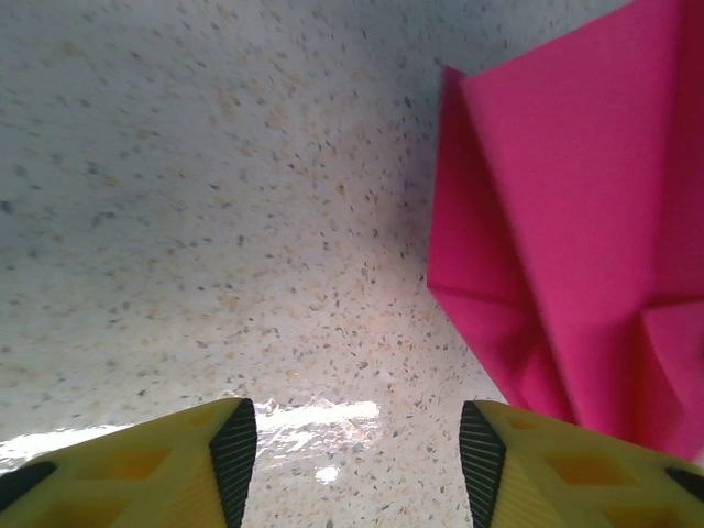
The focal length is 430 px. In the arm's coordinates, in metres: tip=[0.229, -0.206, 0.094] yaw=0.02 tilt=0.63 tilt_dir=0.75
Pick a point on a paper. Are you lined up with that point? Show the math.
Paper: at (572, 231)
Where the gripper would land, going straight down: (255, 337)
Error right in the image ≈ 0.083 m
Error up in the image ≈ 0.041 m
Image right, in the arm's axes = (cos(yaw), sin(yaw)) = (cos(0.02), sin(0.02)) = (1.000, 0.020)
Image up, in the arm's axes = (-sin(yaw), cos(yaw)) = (-0.020, 1.000)
Move = error right * image right + error up * image up = 0.083 * (1.000, 0.020) + 0.041 * (-0.020, 1.000) = (0.082, 0.043) m
Goal = tip + move = (0.229, -0.206) + (0.082, 0.043) = (0.311, -0.163) m
Distance to move = sqrt(0.082^2 + 0.043^2) = 0.093 m
Lined up (within 0.02 m)? 0.093 >= 0.02, so no
